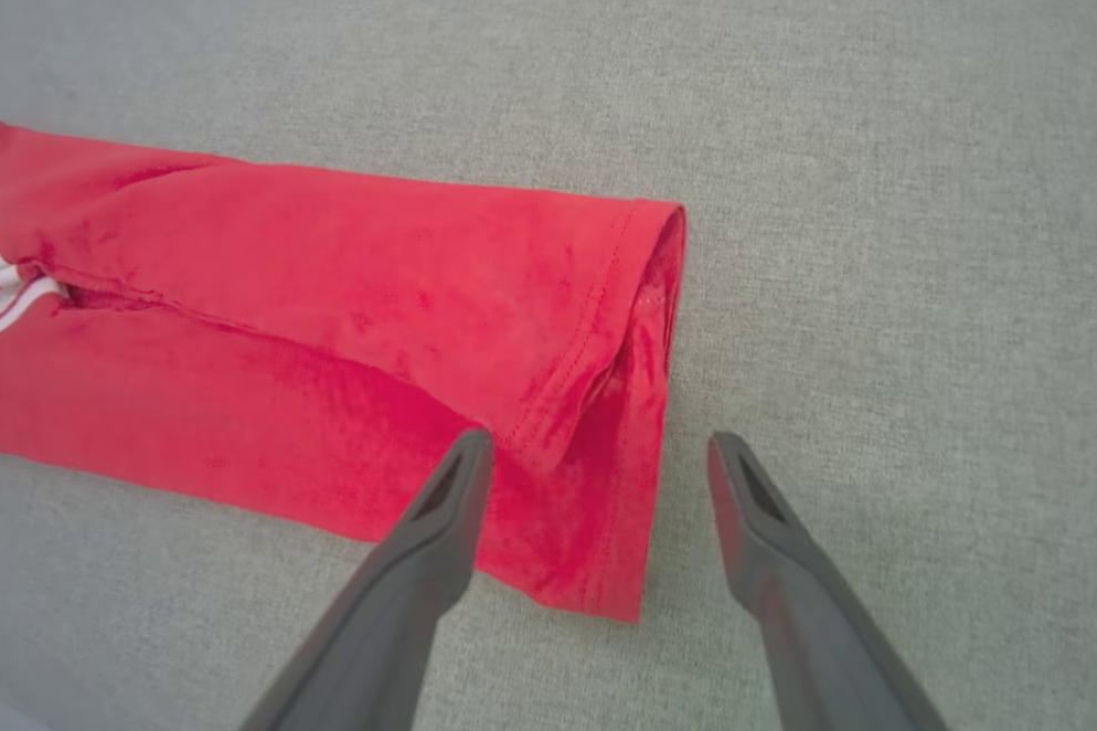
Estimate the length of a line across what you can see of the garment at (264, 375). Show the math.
Actual size ≈ 13.4 cm
Edges: (248, 508), (291, 166)
Size in pixels = √((291 − 248)² + (508 − 166)²) = 345 px
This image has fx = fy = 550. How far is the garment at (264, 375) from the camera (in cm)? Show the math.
Depth = focal length × actual size ÷ size in pixels = 550 × 13.4 ÷ 345 = 21.4 cm
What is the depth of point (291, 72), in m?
0.27
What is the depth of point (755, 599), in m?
0.08
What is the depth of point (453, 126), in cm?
23.6
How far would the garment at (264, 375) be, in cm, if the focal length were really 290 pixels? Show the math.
Depth = focal length × actual size ÷ size in pixels = 290 × 13.4 ÷ 345 = 11.3 cm
